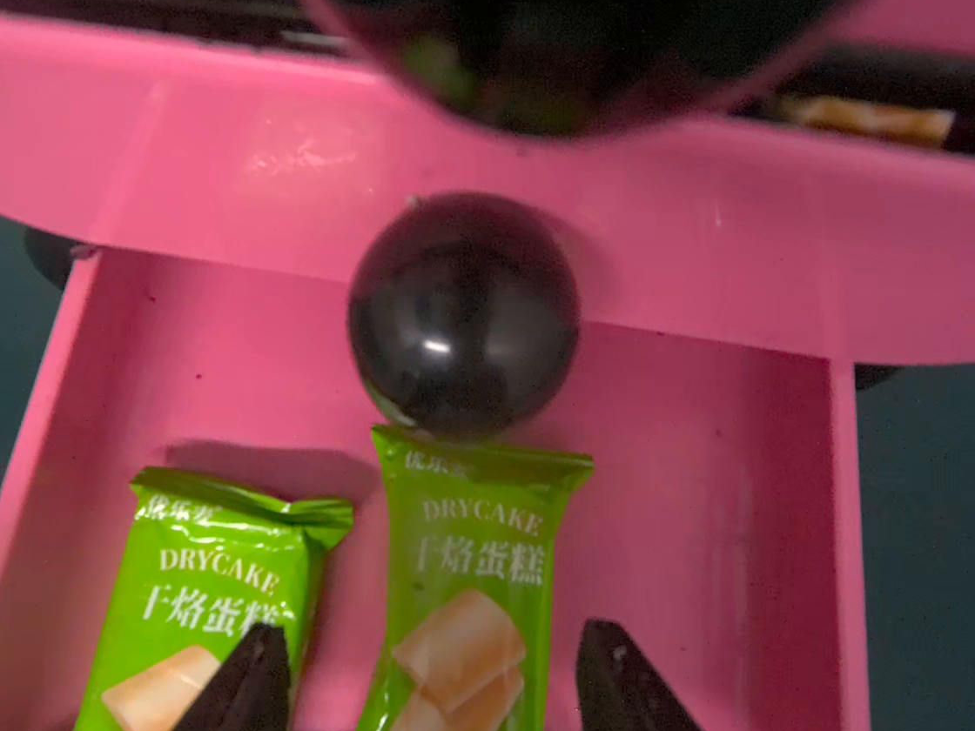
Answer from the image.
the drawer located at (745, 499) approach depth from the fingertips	0.057 metres
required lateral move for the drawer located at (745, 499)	right
